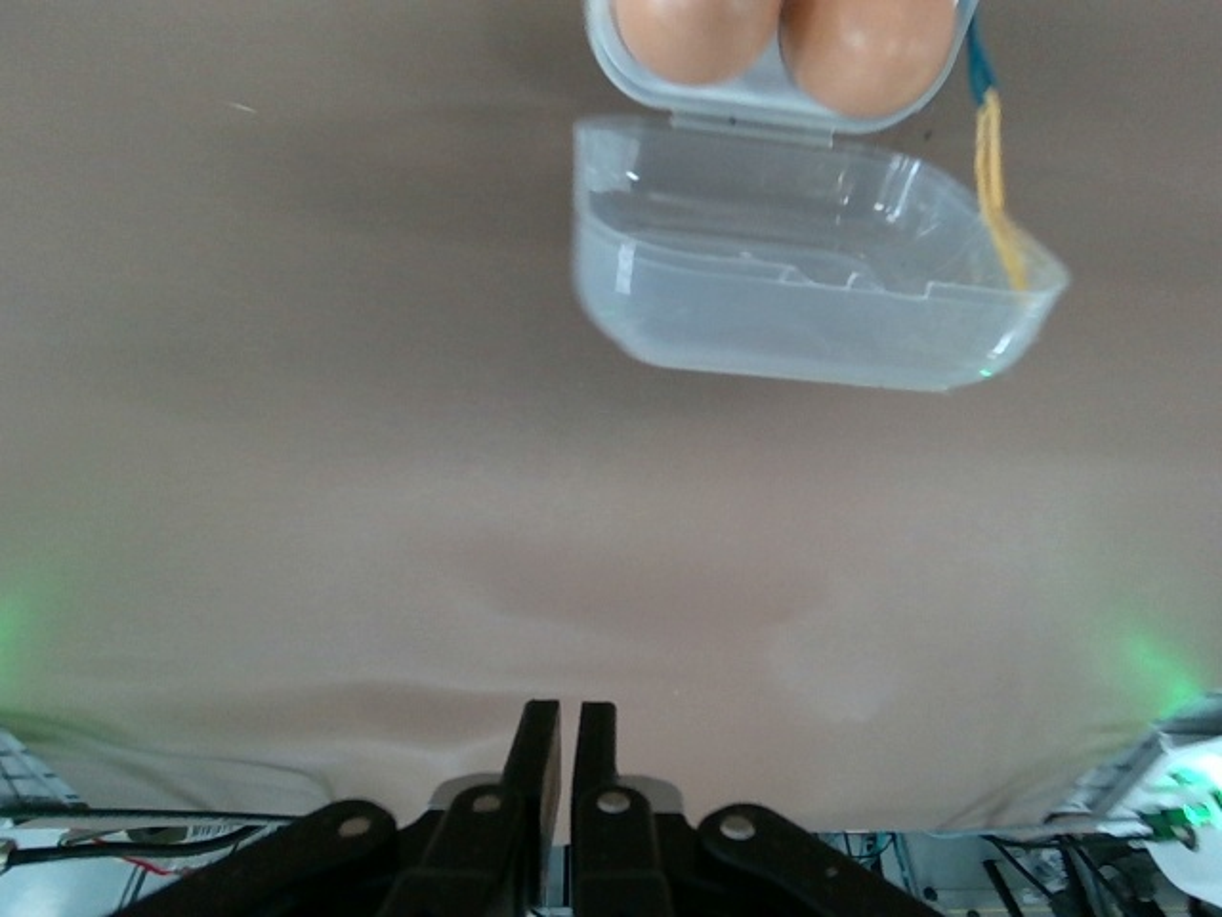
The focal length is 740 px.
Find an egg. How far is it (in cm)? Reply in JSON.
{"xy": [694, 42], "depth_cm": 18.1}
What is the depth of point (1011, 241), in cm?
17.5
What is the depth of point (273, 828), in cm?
63.5
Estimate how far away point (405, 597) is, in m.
0.419
